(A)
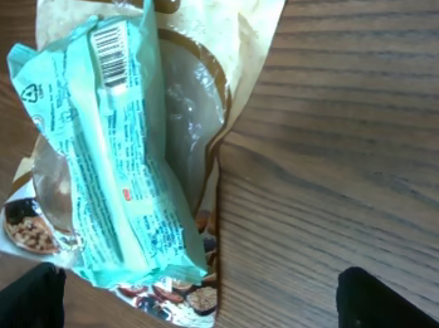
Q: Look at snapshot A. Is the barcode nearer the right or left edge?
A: left
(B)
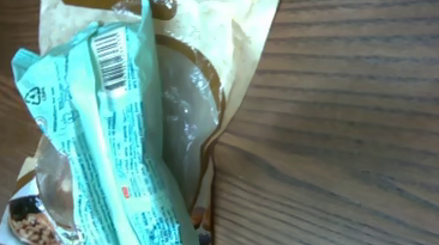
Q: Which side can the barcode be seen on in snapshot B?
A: left
